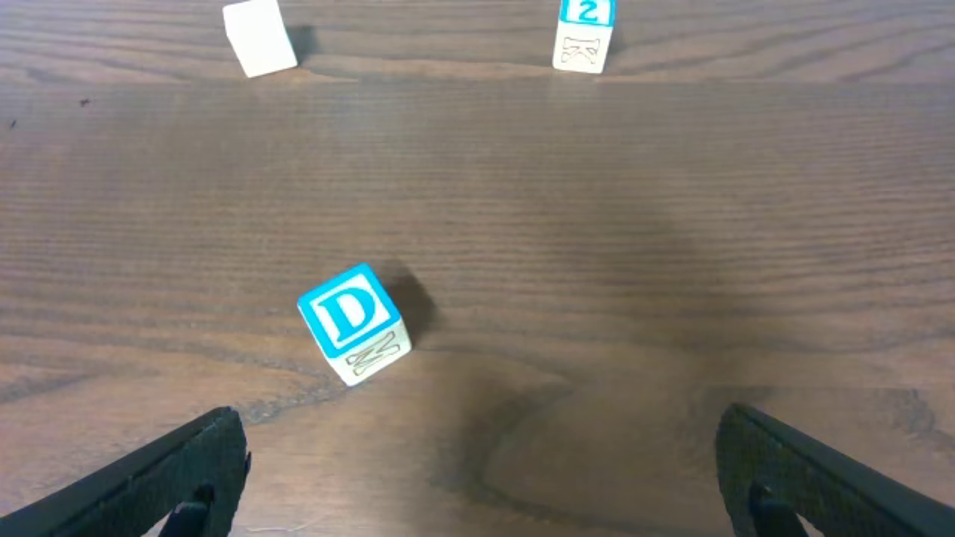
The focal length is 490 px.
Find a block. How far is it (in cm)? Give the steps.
Location: (349, 312)
Edges: (331, 281), (380, 368)
Apparent size = sqrt((380 - 331)^2 + (368 - 281)^2) = 100 px
True size: about 3.9 cm
Depth = focal length * true size / apparent size = 490 * 3.9 / 100 = 19.1 cm
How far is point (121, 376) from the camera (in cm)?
19.7
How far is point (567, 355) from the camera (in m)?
0.20
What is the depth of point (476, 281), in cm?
21.6
